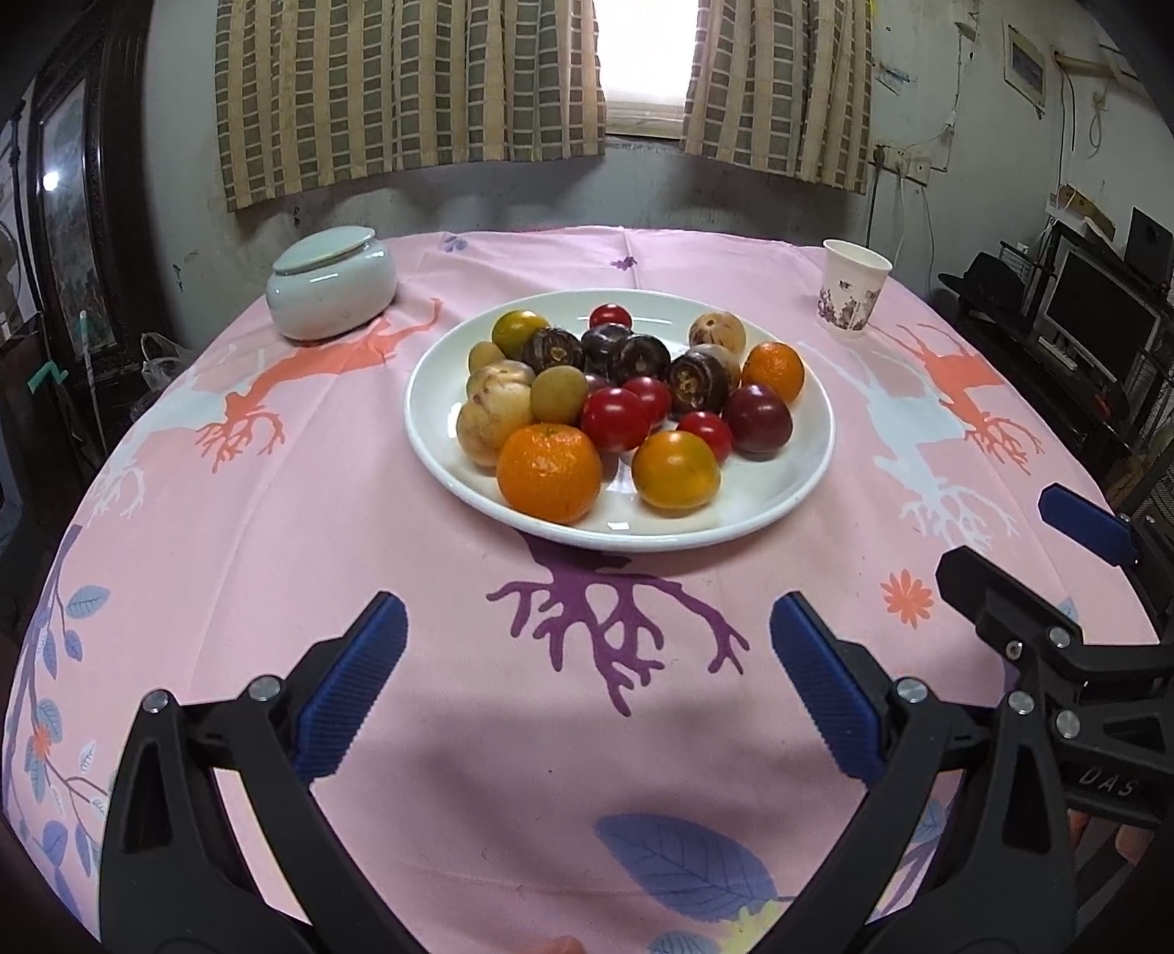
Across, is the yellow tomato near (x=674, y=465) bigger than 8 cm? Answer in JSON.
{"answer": false}

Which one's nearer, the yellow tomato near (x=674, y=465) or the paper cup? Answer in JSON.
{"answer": "yellow tomato"}

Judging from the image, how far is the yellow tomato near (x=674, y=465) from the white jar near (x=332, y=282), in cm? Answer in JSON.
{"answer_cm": 34.0}

